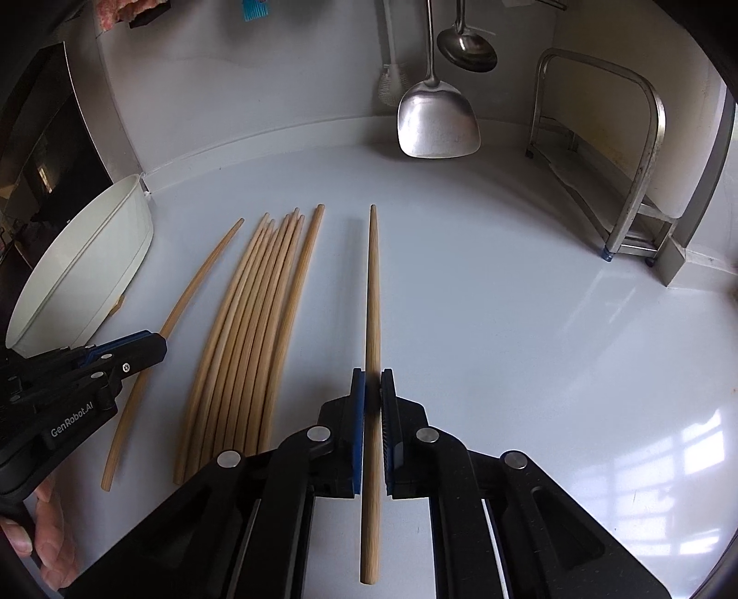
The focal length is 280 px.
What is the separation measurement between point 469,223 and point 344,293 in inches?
4.85

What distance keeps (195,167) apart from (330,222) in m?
0.341

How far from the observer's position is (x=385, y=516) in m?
0.106

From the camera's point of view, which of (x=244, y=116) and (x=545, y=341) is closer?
(x=545, y=341)

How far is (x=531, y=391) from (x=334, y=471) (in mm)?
119

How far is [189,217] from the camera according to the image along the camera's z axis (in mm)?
288

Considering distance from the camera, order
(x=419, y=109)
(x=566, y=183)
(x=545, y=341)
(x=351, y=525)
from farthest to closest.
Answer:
(x=419, y=109), (x=566, y=183), (x=545, y=341), (x=351, y=525)

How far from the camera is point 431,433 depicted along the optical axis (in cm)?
7.4

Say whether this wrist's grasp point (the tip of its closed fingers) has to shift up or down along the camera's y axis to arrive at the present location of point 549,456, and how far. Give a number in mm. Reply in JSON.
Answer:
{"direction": "down", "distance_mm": 37}

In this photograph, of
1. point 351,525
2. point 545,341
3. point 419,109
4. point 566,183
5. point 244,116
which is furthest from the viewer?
point 244,116

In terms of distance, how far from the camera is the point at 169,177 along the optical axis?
0.377 metres

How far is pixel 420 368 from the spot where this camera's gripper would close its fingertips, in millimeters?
33

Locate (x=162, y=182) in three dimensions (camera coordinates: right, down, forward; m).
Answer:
(-0.391, -0.247, 0.382)

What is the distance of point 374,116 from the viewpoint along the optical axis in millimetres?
317

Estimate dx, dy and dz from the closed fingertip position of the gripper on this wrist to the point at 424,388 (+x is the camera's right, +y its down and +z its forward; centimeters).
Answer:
(2.7, 0.3, 1.3)

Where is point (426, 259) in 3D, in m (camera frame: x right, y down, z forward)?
(0.040, -0.039, 0.197)

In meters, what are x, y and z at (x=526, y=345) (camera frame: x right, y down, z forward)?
(0.092, 0.019, 0.150)

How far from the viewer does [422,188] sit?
25.8cm

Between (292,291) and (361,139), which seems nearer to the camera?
(292,291)

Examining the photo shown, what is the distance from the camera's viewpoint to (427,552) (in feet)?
0.304

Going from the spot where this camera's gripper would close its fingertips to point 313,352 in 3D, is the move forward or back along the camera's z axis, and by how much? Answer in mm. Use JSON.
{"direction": "forward", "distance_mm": 33}

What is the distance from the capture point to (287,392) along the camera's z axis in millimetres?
148

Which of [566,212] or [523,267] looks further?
[566,212]

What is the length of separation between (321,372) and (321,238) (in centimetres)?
11.8

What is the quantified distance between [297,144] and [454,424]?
1.330 feet

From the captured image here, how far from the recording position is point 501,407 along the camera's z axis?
131mm

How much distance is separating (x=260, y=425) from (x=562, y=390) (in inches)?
6.68
